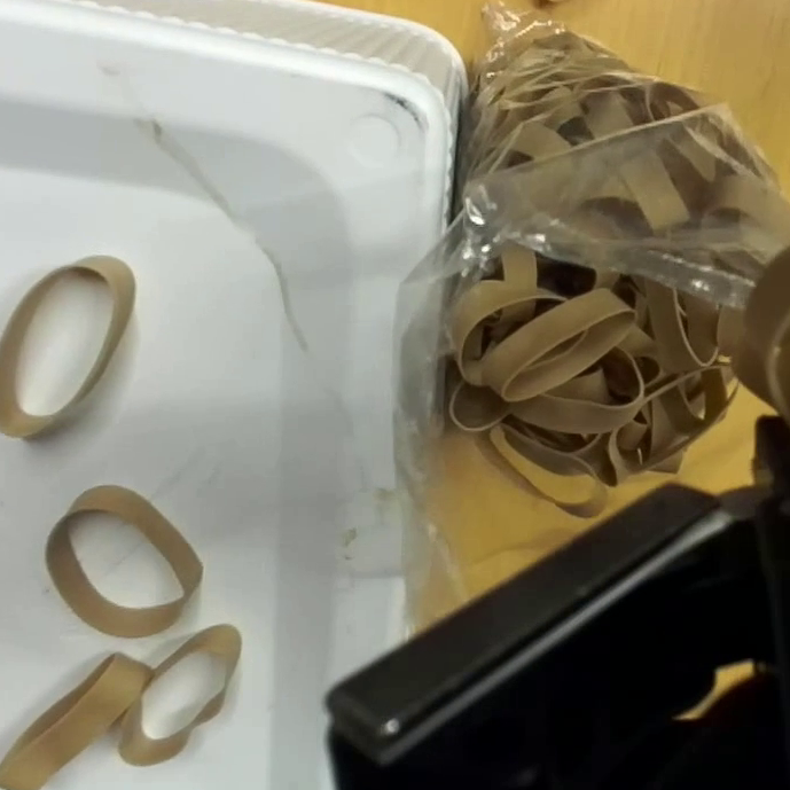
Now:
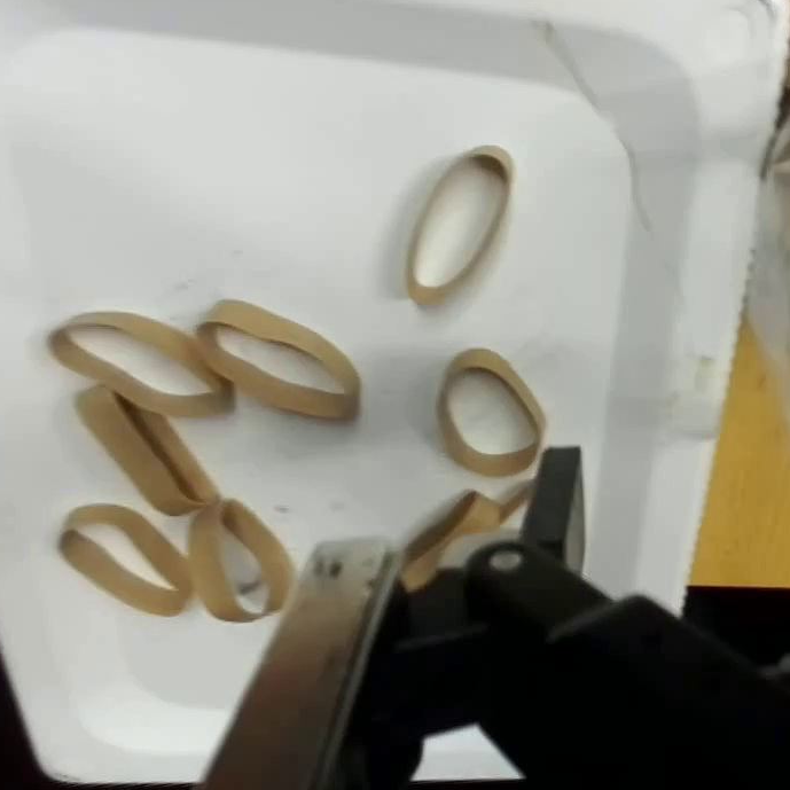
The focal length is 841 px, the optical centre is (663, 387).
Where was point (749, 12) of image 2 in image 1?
[394, 120]
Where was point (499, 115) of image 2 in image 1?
[112, 223]
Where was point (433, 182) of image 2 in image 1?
[23, 296]
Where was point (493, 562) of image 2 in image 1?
on the gripper
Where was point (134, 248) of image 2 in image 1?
out of view
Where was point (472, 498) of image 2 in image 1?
[110, 662]
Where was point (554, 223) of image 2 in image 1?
[189, 343]
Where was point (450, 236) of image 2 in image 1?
[58, 358]
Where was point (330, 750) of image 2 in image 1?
on the gripper
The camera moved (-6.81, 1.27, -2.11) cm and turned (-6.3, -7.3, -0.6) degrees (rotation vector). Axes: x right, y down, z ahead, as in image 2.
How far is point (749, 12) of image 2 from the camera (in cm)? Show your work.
Same point in image 1: (394, 120)
Lens distortion: small
Corrected for the turn = (394, 120) rotated by (6.3, 7.3, 0.6) degrees = (503, 22)
Parallax in x = 503 − 749 = -246 px
Pixels from centre = 503 − 663 = -160 px
Depth = (focal length × move right − pixels from centre × move ahead) ÷ parallax = (841 × (-6.81) − (-160) × (-2.11)) ÷ (-246) = (-5727.21 − 337.6) ÷ (-246) = -6064.81 ÷ (-246) = 24.7 cm
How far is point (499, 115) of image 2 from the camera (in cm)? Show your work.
Same point in image 1: (112, 223)
Lens distortion: small
Corrected for the turn = (112, 223) rotated by (6.3, 7.3, 0.6) degrees = (244, 135)
Parallax in x = 244 − 499 = -255 px
Pixels from centre = 244 − 663 = -419 px
Depth = (focal length × move right − pixels from centre × move ahead) ÷ parallax = (841 × (-6.81) − (-419) × (-2.11)) ÷ (-255) = (-5727.21 − 884.09) ÷ (-255) = -6611.3 ÷ (-255) = 25.9 cm
